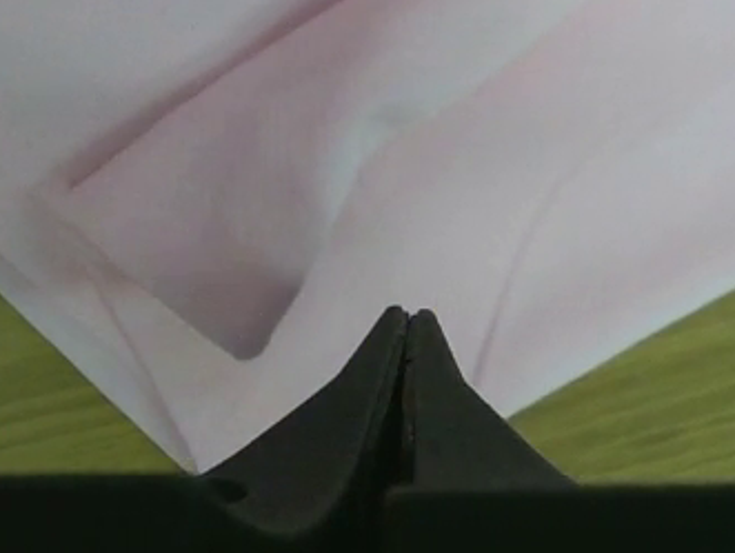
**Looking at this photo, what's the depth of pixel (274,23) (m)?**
0.152 m

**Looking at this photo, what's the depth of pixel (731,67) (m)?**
0.182 m

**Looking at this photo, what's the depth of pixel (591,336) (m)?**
0.207 m

